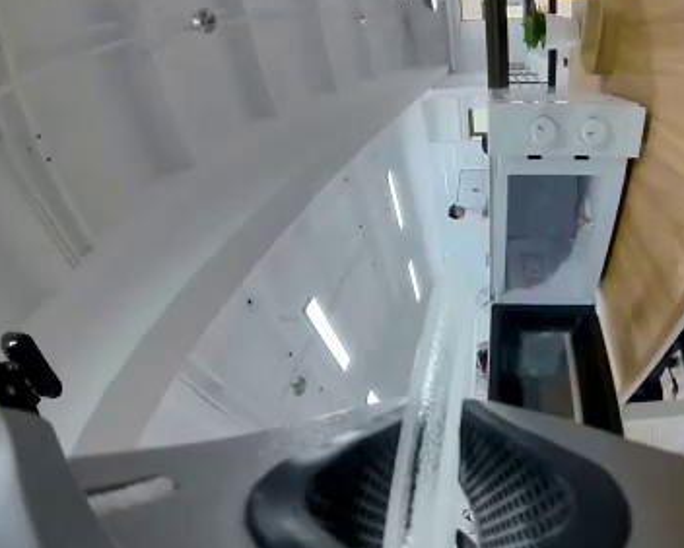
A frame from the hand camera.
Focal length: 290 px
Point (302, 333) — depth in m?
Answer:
3.68
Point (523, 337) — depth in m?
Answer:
0.53
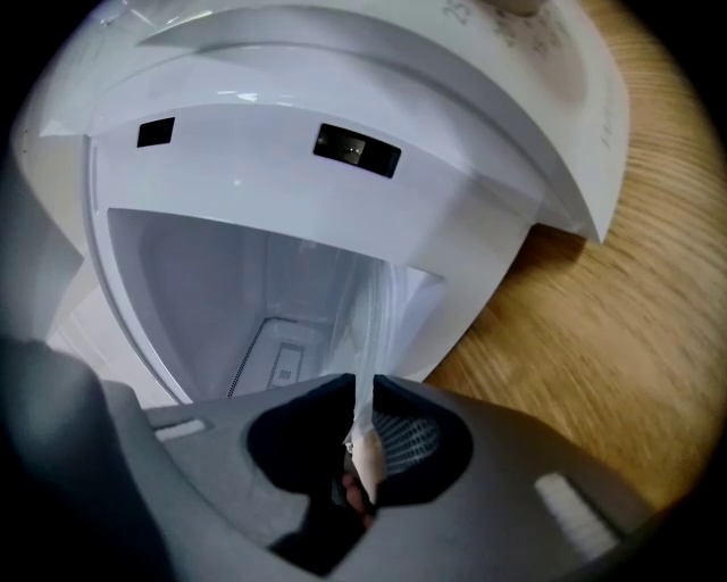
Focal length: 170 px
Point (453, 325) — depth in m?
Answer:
0.09
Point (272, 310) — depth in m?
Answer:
0.39
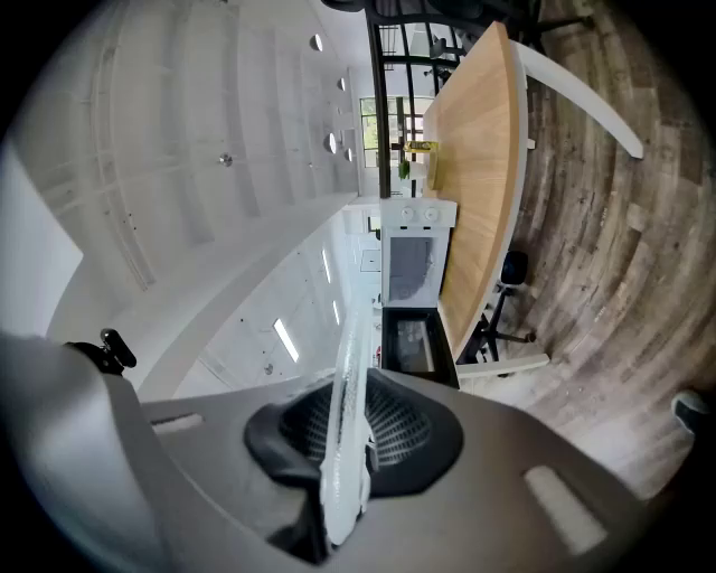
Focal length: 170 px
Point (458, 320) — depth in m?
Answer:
0.52
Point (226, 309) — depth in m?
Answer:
1.15
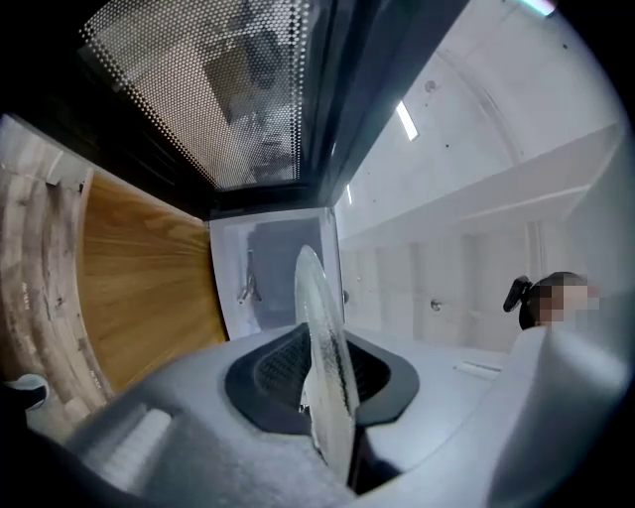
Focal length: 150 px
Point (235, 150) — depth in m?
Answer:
0.12
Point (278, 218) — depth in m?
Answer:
0.27
